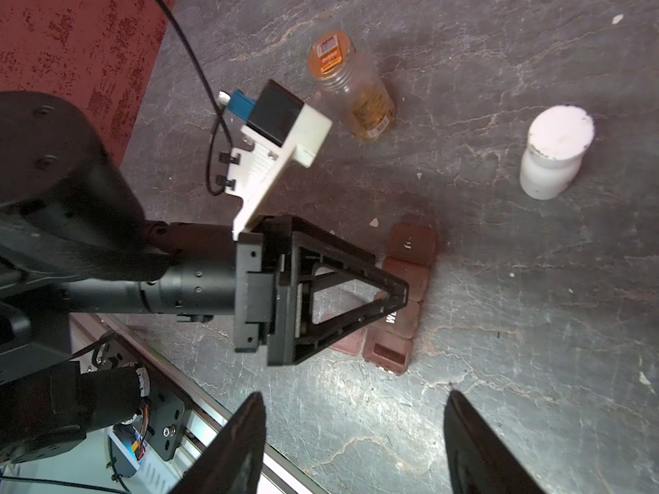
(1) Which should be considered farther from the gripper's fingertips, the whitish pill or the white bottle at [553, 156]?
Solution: the whitish pill
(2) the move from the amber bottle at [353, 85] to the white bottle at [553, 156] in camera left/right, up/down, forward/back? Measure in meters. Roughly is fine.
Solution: right: 0.11 m, down: 0.07 m and back: 0.07 m
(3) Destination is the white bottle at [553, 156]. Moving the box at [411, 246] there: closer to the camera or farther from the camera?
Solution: closer
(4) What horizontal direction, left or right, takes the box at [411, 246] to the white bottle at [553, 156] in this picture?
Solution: right
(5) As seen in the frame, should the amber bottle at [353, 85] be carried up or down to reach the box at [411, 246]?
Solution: down
